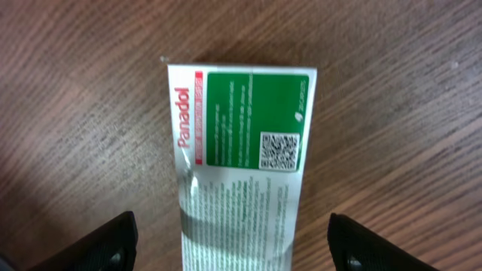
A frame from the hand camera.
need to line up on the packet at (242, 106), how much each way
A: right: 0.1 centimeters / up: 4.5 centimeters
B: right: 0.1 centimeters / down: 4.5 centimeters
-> A
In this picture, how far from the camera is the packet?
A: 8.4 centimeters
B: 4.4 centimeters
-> A
